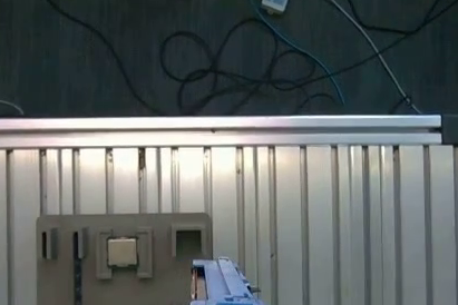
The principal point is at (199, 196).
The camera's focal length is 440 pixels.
Find the small processor chip in the camera frame (x right, y up, z backward) and report its coordinates in centimeters. -> (-9.2, -6.2, -51.6)
